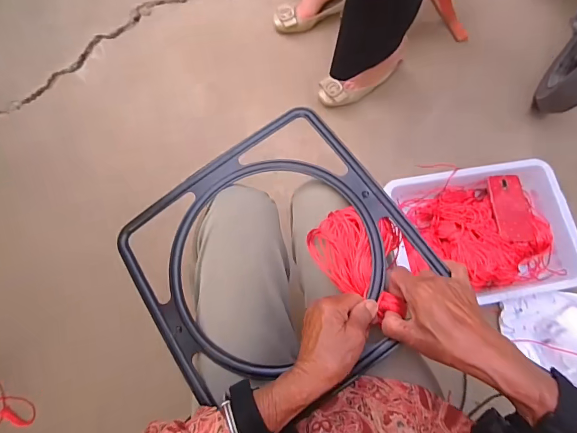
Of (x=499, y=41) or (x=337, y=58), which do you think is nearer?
(x=337, y=58)

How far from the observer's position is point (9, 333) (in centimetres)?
91.7

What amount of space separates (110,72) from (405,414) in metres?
1.040

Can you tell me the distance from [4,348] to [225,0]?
106.8 cm

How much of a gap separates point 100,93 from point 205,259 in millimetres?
747

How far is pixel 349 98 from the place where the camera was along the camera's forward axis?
986mm

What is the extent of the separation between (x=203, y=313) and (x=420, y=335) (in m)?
0.256

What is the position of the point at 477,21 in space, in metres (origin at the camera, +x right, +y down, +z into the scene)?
(0.601, -0.619, 1.184)

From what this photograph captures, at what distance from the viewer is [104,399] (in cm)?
100.6

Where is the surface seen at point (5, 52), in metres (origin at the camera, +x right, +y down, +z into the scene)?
(-0.752, -0.434, 1.018)

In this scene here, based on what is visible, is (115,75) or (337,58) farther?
(115,75)

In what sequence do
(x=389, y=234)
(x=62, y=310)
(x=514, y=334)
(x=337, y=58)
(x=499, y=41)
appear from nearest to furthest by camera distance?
1. (x=389, y=234)
2. (x=337, y=58)
3. (x=514, y=334)
4. (x=62, y=310)
5. (x=499, y=41)

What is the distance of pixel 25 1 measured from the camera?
105.4cm

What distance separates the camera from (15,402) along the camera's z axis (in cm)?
80.6

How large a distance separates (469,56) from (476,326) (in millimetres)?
1162

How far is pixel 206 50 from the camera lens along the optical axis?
1.042 metres

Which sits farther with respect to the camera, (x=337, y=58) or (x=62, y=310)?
(x=62, y=310)

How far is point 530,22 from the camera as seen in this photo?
1.126 m

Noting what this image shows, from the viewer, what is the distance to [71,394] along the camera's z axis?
957mm

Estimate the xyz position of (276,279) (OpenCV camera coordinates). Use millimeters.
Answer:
(-15, 81, 487)

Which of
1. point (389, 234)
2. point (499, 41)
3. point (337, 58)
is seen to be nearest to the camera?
point (389, 234)

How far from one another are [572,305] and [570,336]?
0.239 ft

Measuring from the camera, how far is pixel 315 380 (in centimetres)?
35.8
